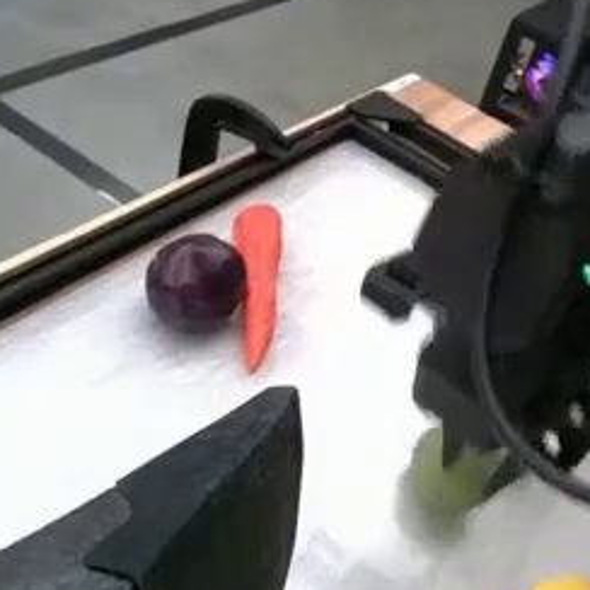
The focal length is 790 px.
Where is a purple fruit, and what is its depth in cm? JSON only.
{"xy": [197, 274], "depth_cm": 51.9}
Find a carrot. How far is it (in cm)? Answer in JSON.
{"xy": [255, 226], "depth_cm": 60.1}
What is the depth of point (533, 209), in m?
0.271
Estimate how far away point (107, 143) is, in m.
2.078
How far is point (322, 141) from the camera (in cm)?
75.6
